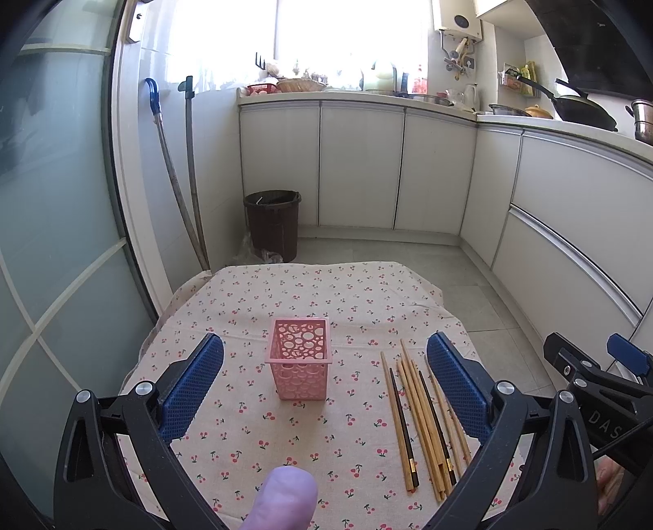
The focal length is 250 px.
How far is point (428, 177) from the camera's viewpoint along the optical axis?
1151mm

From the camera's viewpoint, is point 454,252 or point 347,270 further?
point 454,252

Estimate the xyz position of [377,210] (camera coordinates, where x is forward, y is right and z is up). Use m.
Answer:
(1.266, 0.265, 0.292)

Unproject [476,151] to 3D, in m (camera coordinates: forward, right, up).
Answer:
(1.035, 0.773, 0.598)

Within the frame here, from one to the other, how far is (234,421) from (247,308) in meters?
0.245

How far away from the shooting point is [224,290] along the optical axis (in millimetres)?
540

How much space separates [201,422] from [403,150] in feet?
4.133

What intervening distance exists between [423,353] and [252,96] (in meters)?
1.246

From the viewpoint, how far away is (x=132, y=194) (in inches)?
13.91

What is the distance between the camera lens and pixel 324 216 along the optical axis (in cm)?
130.0

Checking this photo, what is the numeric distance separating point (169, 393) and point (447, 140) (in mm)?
1355

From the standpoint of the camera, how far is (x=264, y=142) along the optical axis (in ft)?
3.618

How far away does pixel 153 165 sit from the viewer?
1.677 feet

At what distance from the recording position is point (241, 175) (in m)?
1.192

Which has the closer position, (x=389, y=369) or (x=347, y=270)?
(x=389, y=369)

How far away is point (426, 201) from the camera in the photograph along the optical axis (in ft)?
3.997

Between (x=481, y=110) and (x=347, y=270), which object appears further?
(x=481, y=110)
